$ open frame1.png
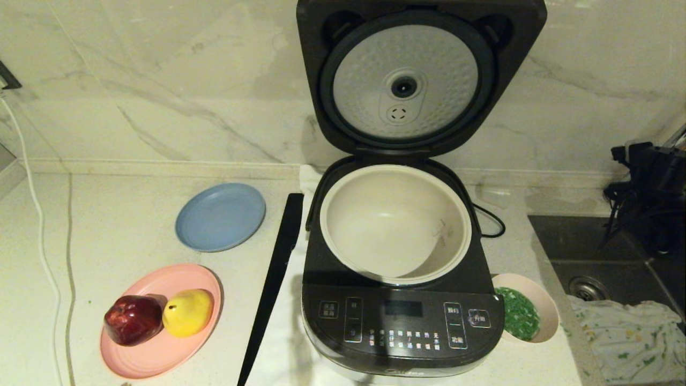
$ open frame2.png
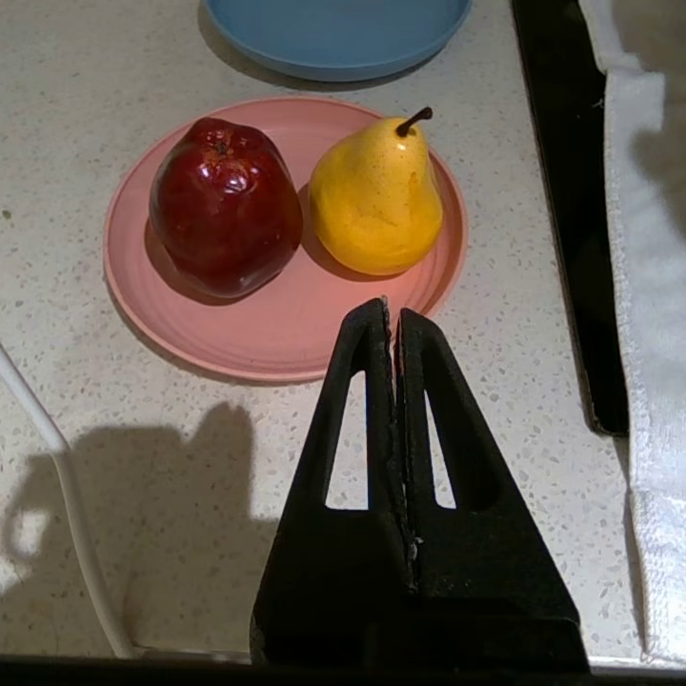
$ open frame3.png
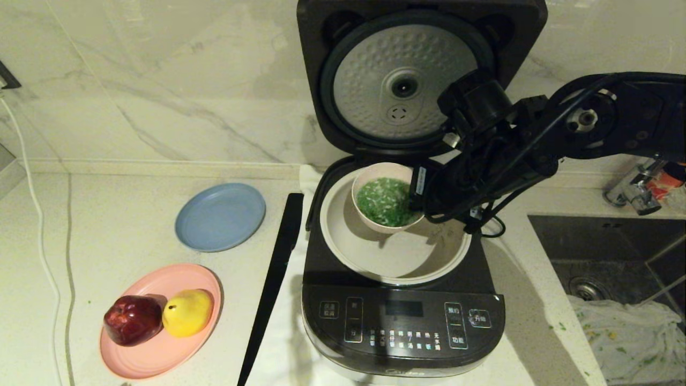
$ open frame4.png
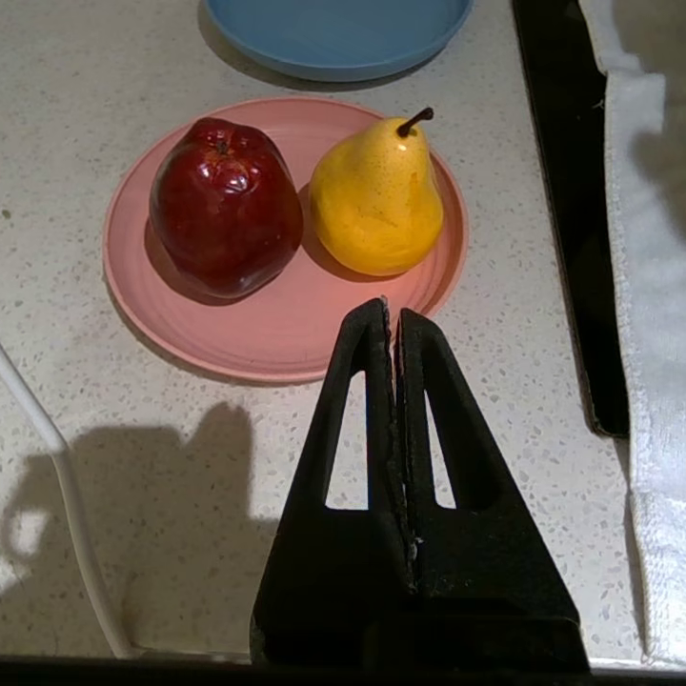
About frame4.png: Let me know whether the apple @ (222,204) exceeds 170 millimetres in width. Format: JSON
{"result": false}
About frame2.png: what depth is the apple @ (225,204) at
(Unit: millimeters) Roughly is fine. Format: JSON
{"result_mm": 268}
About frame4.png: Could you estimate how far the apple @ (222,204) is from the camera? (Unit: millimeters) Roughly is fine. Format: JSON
{"result_mm": 267}
